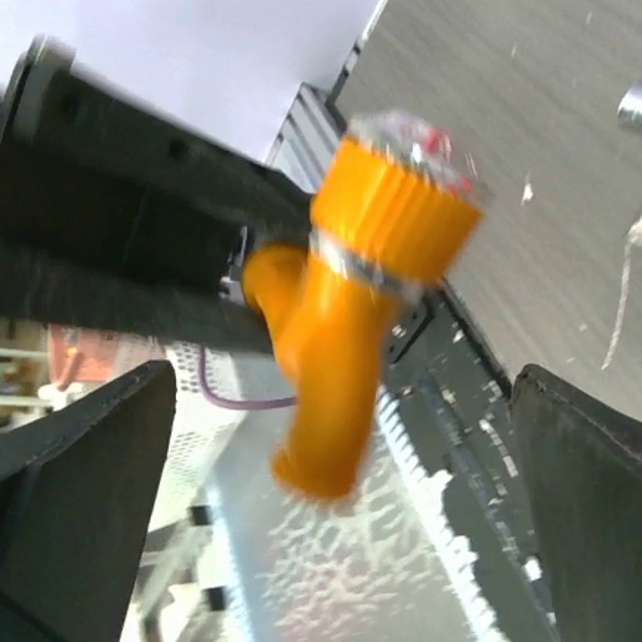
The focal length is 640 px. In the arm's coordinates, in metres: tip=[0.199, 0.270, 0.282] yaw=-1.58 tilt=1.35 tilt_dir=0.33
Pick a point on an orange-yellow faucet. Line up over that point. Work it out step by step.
Orange-yellow faucet: pixel (397, 206)
Spot straight below the gripper: (338, 372)
Error right in the picture: about 0.027 m
Error up in the picture: about 0.031 m
Picture right, in the arm's axes = (cos(yaw), sin(yaw)) = (cos(-1.58), sin(-1.58)) = (-0.009, -1.000)
Picture up, in the arm's axes = (-sin(yaw), cos(yaw)) = (1.000, -0.009)
Move = error right * picture right + error up * picture up = 0.027 * (-0.009, -1.000) + 0.031 * (1.000, -0.009) = (0.031, -0.027) m
New position = tip + move = (0.199, 0.270) + (0.031, -0.027) = (0.230, 0.243) m
Distance to move = sqrt(0.031^2 + (-0.027)^2) = 0.041 m
Already lined up (within 0.02 m)? 0.041 >= 0.02, so no
